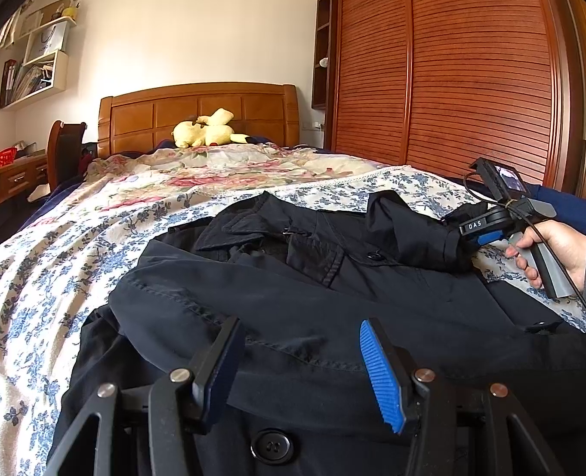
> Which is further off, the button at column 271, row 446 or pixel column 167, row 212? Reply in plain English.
Pixel column 167, row 212 lies farther out.
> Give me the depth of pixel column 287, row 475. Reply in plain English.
93 millimeters from the camera.
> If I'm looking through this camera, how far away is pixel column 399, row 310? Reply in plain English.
Estimated at 228 millimeters.
